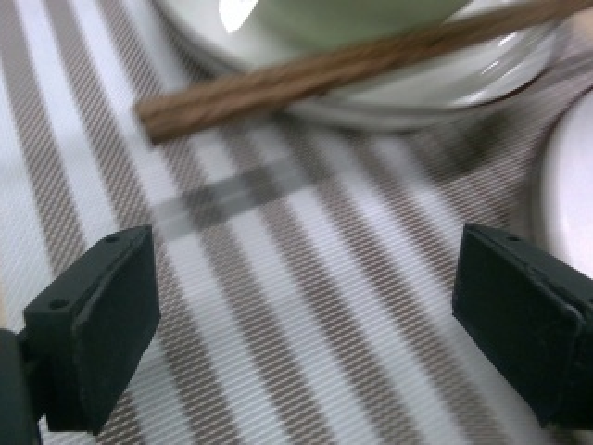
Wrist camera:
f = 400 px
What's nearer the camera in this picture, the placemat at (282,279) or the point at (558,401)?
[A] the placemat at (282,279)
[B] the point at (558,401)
B
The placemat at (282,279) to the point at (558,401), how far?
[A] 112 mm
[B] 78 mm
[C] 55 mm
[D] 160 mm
B
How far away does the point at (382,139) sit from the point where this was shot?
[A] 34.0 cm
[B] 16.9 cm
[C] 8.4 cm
B
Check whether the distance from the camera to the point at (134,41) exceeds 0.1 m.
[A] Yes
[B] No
A
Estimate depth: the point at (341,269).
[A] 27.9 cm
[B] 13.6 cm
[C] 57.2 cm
B
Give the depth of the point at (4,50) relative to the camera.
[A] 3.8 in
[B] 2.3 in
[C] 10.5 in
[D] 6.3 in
D
